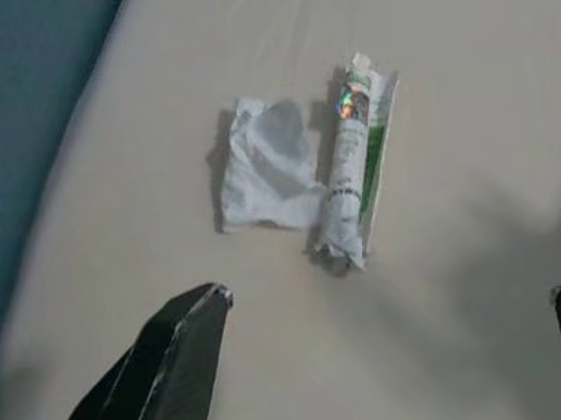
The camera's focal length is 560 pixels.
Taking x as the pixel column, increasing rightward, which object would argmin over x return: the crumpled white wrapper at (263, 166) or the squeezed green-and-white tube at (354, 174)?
The crumpled white wrapper
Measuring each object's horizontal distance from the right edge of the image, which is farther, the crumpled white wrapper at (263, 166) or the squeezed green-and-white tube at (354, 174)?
The crumpled white wrapper
